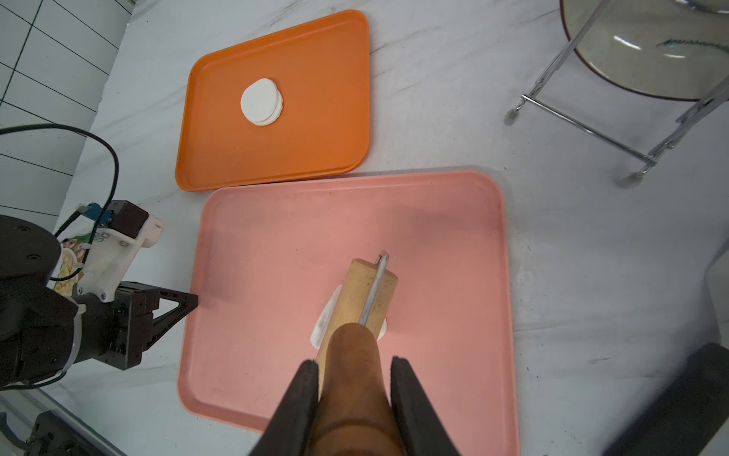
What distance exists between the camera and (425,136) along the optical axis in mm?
306

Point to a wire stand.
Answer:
[589,130]

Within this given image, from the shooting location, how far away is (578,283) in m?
0.23

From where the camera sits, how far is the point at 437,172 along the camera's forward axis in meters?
0.29

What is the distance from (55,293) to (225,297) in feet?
0.52

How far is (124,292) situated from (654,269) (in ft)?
1.61

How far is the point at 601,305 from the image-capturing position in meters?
0.23

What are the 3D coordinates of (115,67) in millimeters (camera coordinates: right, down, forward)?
(-508, -317, 537)

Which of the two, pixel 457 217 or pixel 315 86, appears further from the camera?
pixel 315 86

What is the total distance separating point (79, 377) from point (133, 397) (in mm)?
117

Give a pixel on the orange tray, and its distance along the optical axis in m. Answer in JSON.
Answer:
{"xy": [315, 138], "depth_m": 0.350}

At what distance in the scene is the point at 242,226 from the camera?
353mm

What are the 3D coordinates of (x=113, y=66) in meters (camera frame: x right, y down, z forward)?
(-0.523, -0.327, 0.548)

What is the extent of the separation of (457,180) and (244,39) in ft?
1.40

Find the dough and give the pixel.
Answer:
[324, 321]

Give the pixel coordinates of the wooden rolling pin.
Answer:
(362, 296)

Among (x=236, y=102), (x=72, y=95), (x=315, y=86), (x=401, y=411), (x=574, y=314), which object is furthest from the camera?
(x=72, y=95)

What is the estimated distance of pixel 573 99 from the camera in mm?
269

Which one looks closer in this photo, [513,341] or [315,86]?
[513,341]

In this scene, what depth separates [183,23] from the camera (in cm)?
50.0

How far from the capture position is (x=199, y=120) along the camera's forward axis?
42.3 cm
